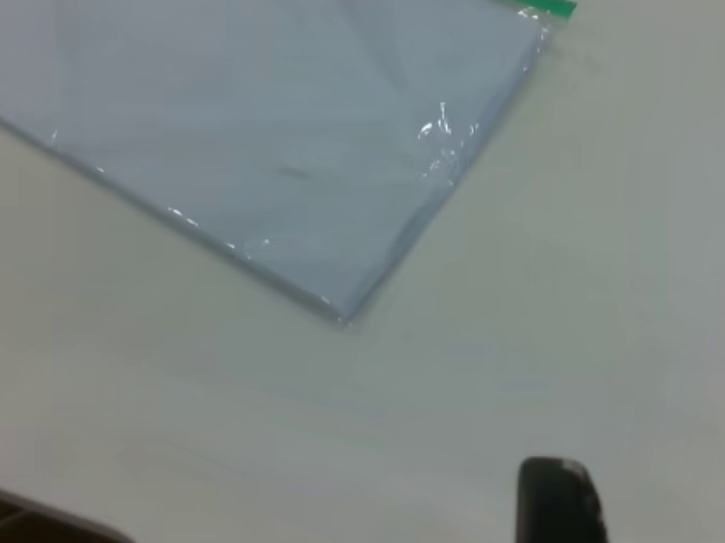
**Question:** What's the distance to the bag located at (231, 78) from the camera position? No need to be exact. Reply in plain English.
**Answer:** The bag located at (231, 78) sits 59 cm from the camera.

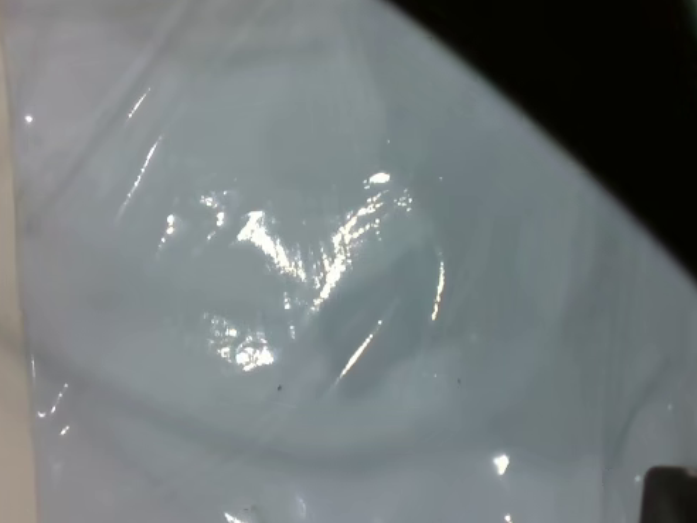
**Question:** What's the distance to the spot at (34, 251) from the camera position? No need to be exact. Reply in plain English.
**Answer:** The spot at (34, 251) sits 25 cm from the camera.

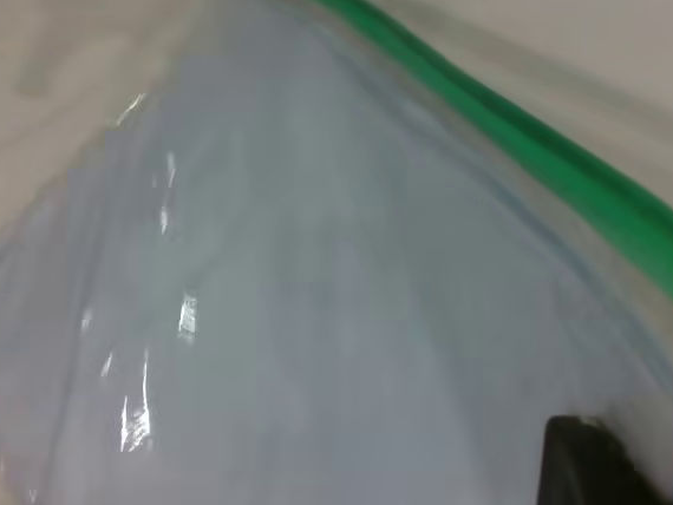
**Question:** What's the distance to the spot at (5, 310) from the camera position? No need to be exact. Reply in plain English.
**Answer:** The spot at (5, 310) sits 28 cm from the camera.

